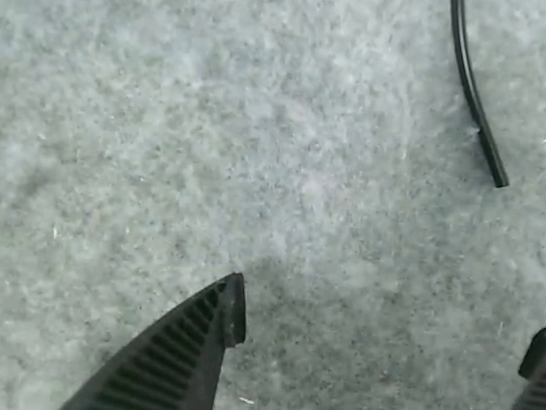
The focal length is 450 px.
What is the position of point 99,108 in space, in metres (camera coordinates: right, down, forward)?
(-0.047, -0.026, 0.126)

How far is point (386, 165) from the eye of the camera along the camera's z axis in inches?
5.35

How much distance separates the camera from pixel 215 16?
0.428ft

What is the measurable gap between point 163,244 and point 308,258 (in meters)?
0.041

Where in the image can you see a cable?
(468, 76)

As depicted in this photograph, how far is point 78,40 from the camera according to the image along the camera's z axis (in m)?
0.126

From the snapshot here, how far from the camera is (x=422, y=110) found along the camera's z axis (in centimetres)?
13.8

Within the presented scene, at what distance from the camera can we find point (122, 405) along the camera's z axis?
0.266 feet

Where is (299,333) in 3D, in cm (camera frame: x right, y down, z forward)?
(0.8, 3.8, 13.1)

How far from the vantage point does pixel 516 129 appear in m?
0.141

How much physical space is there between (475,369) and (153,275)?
101mm

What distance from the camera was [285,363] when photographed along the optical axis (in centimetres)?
13.0

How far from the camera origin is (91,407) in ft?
0.261

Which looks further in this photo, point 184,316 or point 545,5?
point 545,5

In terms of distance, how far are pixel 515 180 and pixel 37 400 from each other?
0.152m

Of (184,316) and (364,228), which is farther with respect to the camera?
(364,228)

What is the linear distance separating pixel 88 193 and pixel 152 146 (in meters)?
0.021
